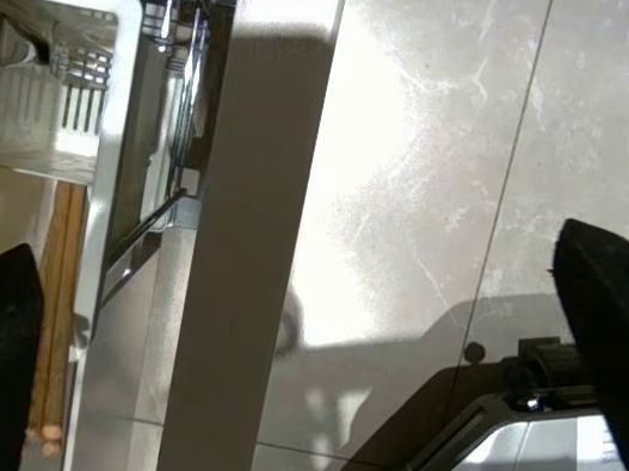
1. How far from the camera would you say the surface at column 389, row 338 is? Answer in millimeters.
967 mm
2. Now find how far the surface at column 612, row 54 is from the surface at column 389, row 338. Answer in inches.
16.0 in
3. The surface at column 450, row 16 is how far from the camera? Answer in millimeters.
912 mm
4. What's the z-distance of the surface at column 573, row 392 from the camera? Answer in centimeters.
77.4 cm
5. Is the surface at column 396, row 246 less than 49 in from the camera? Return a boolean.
true
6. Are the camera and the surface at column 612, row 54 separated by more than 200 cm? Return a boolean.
false
